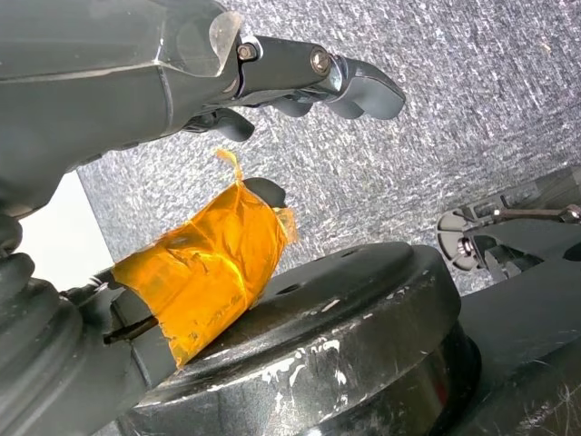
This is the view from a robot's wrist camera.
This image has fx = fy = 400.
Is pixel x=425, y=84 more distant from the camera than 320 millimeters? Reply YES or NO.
YES

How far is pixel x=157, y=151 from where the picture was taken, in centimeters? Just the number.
80.9

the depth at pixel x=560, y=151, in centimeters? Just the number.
43.6

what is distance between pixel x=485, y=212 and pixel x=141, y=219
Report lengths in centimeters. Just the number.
72.9

